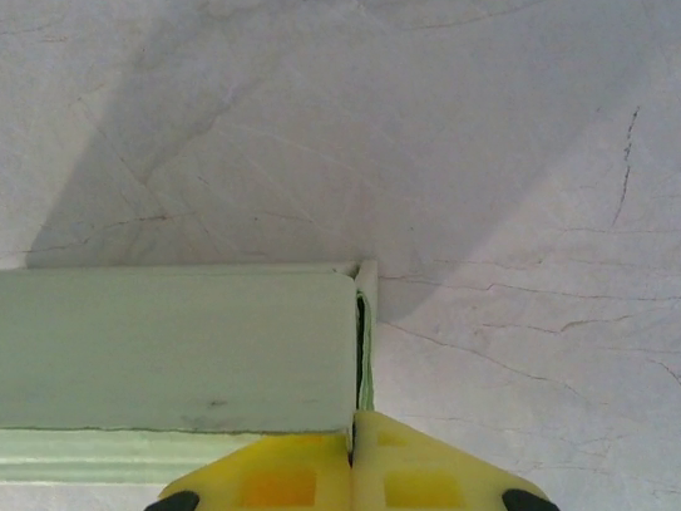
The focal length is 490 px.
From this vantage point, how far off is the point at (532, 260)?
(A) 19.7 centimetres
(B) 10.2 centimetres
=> (A) 19.7 centimetres
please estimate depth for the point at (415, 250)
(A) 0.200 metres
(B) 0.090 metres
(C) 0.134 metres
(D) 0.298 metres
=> (A) 0.200 metres
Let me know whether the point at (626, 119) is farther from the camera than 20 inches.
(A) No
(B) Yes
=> (A) No
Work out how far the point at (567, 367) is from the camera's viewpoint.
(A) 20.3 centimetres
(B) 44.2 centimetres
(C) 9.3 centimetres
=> (A) 20.3 centimetres
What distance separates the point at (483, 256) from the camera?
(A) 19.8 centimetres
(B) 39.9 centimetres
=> (A) 19.8 centimetres
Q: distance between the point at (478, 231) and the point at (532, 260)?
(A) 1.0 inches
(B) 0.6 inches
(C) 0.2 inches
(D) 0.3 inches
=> (A) 1.0 inches
